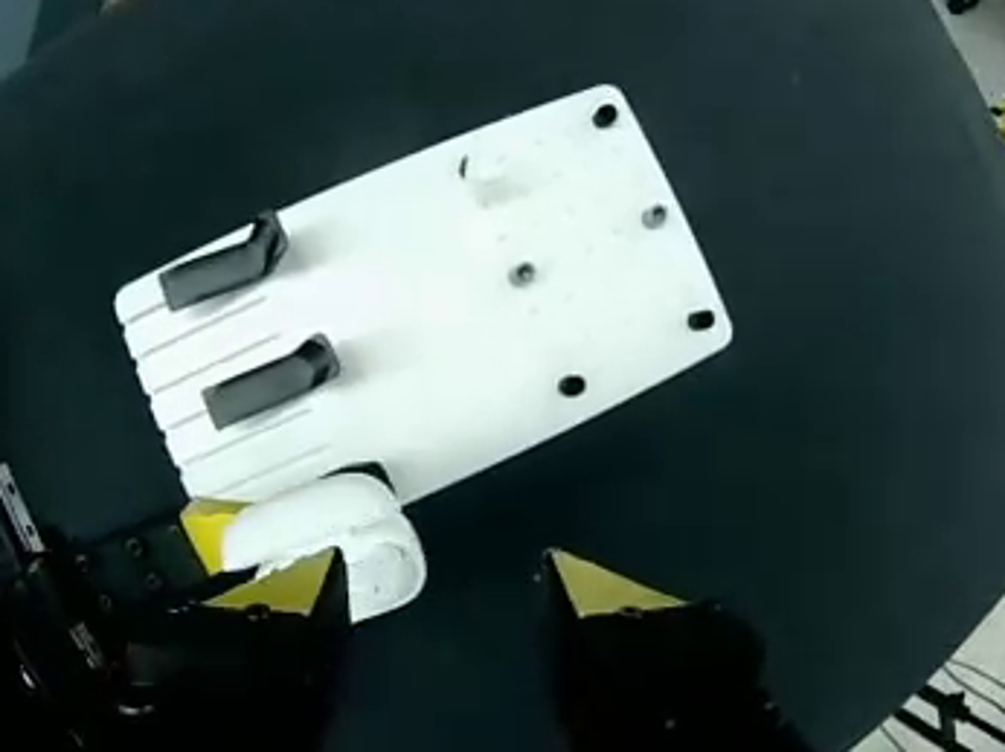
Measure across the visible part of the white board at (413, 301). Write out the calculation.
Real span: about 16.0 cm
Opposite edges: (359, 177), (485, 467)
Apparent span = sqrt((485 - 359)^2 + (467 - 177)^2) = 316 px
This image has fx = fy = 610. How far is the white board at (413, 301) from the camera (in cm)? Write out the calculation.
Distance = focal length * real span / apparent span = 610 * 16.0 / 316 = 30.9 cm
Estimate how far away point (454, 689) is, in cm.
29.6
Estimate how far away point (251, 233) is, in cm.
27.7
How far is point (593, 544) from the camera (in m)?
0.307
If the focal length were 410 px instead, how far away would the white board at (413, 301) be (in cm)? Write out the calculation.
Distance = focal length * real span / apparent span = 410 * 16.0 / 316 = 20.8 cm
